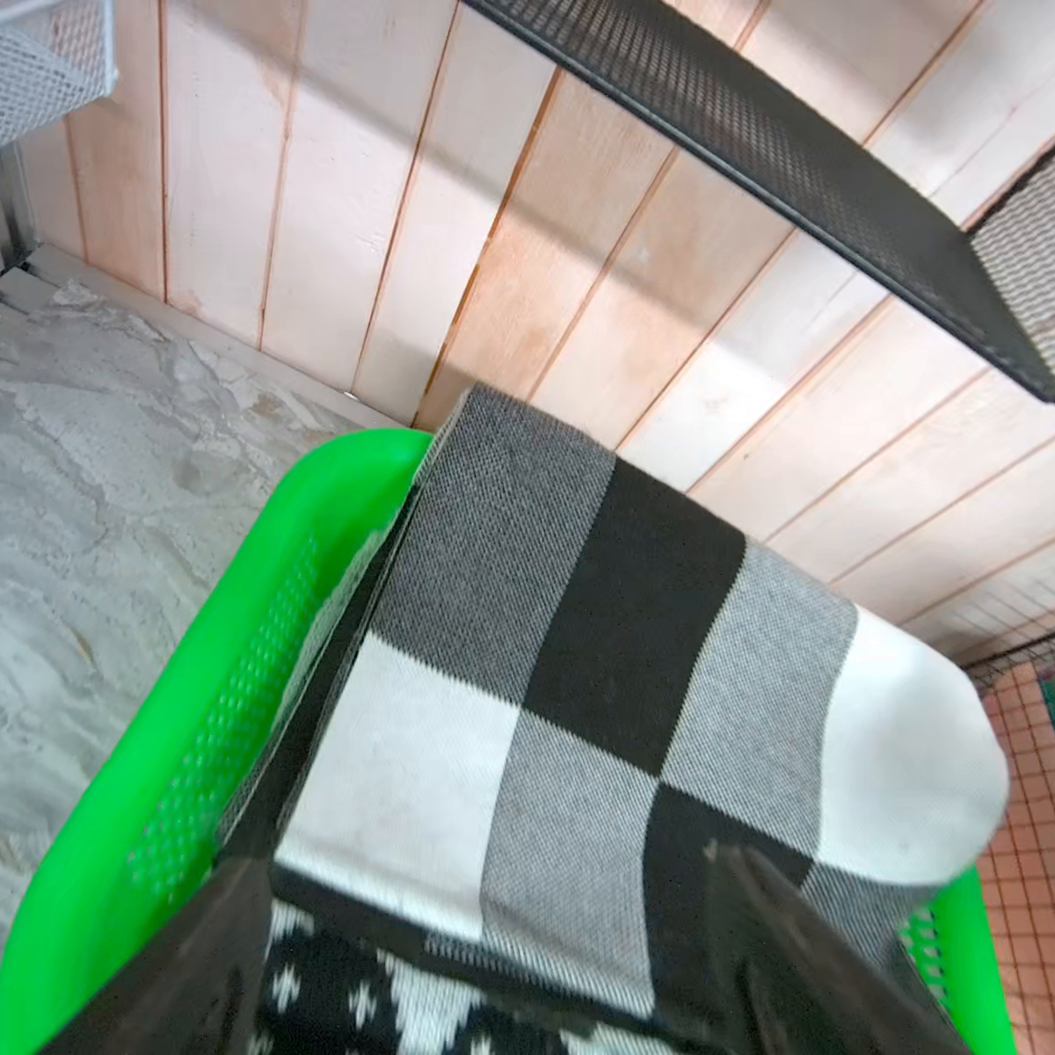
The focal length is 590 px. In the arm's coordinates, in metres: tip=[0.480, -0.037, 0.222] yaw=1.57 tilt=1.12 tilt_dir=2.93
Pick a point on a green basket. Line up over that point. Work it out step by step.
Green basket: pixel (127, 862)
Spot straight below the gripper: (333, 928)
Error right in the image ≈ -0.066 m
Error up in the image ≈ 0.014 m
Image right, in the arm's axes = (cos(yaw), sin(yaw)) = (cos(1.57), sin(1.57)) = (0.001, 1.000)
Image up, in the arm's axes = (-sin(yaw), cos(yaw)) = (-1.000, 0.001)
Move = error right × image right + error up × image up = -0.066 × (0.001, 1.000) + 0.014 × (-1.000, 0.001) = (-0.014, -0.066) m
Target = tip + move = (0.480, -0.037) + (-0.014, -0.066) = (0.466, -0.103) m
Distance to move = √((-0.014)² + (-0.066)²) = 0.067 m
Lined up before the move (within 0.02 m)? 0.067 ≥ 0.02, so no
